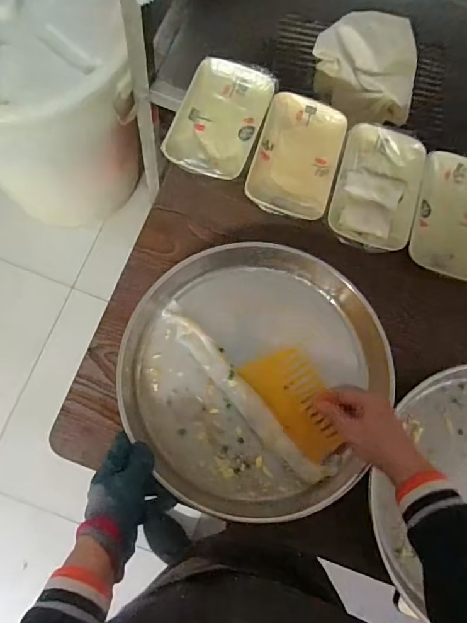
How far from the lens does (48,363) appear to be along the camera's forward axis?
4.286 feet

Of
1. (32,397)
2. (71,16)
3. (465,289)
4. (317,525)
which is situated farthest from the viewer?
(32,397)

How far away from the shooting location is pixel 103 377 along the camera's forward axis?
588mm

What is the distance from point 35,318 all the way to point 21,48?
723mm

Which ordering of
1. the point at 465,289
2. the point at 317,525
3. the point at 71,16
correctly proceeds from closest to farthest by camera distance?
1. the point at 317,525
2. the point at 465,289
3. the point at 71,16

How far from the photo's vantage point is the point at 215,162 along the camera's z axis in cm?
66.3

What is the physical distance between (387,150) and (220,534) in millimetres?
594

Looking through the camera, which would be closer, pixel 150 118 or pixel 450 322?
pixel 450 322

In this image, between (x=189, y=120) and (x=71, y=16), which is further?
(x=71, y=16)

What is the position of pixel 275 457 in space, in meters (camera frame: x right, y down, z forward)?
(0.056, 0.194, 0.583)

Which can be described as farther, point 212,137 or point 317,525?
point 212,137

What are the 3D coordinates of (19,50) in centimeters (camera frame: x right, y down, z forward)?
(-39.9, -48.4, 82.3)

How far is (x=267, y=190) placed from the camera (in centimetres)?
65.2

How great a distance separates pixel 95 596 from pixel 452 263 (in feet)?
2.045

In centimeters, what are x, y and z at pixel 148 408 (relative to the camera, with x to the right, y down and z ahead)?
(-11.3, 12.9, 58.0)

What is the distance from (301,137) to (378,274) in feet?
0.794

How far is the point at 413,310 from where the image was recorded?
0.676 metres

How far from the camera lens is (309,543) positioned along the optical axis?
1.778 ft

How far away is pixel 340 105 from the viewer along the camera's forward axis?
0.840 meters

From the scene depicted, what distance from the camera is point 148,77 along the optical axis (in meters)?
0.832

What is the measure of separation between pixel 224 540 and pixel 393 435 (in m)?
0.247

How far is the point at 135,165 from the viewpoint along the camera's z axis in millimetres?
1301

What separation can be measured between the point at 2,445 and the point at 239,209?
40.70 inches
